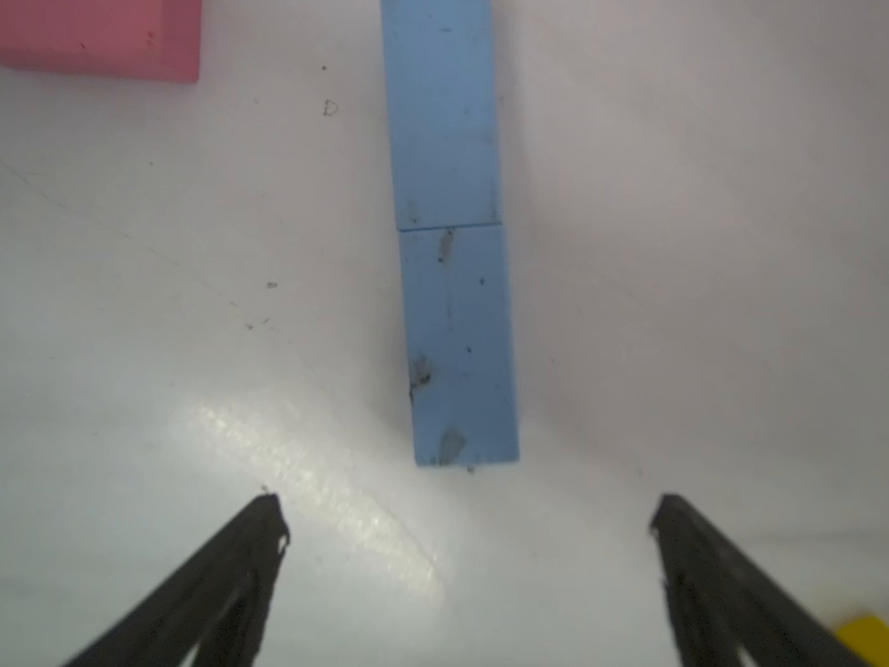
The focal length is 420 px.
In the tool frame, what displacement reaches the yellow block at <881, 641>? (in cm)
12 cm right, 5 cm down and 1 cm forward
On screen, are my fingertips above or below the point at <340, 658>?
above
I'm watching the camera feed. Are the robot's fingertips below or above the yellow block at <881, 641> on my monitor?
above
